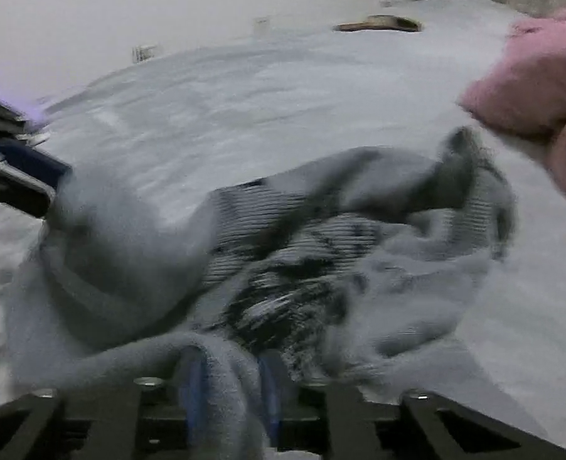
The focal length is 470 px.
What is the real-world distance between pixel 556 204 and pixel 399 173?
21.1cm

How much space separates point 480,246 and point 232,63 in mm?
564

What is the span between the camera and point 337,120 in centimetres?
58.6

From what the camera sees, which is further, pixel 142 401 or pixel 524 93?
pixel 524 93

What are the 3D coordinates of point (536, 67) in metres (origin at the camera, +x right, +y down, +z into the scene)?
(0.307, -0.194, 0.475)

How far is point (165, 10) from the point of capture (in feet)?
4.724

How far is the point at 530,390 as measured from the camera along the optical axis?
0.841 ft

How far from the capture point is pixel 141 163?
1.639 ft

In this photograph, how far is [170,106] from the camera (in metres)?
0.619

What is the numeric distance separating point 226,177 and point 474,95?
38.3cm

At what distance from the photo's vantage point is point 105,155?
51.3 cm

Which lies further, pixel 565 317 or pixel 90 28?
pixel 90 28

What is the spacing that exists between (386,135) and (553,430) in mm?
398

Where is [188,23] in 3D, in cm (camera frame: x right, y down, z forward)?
(-32.0, -74.0, 152.7)

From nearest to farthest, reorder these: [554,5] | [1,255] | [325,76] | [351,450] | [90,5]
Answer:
[351,450]
[1,255]
[325,76]
[90,5]
[554,5]

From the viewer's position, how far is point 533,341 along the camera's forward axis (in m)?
0.288

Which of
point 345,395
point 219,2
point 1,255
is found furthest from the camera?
point 219,2

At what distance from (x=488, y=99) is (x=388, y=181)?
0.325 m

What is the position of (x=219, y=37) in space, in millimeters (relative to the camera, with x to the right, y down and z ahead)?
(-224, -727, 1650)

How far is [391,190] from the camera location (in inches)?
13.79

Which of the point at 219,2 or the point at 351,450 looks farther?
the point at 219,2

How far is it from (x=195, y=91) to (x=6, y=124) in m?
0.409

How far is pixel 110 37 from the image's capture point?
1.335m
